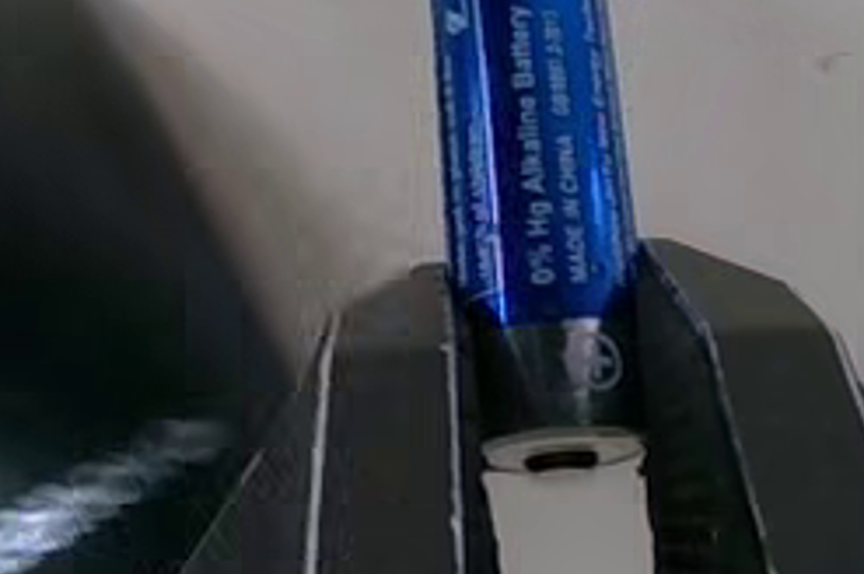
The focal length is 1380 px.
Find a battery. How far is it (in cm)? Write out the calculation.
Position in the image: (522, 85)
Edges: (441, 161), (622, 148)
Span in the image = √((622 − 441)² + (161 − 148)²) = 181 px
Actual span ≈ 1.3 cm
Distance = focal length × actual span / span in the image = 1380 × 1.3 / 181 = 9.9 cm
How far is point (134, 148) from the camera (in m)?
0.155
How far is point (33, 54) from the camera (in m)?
0.160
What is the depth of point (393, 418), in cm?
7.4
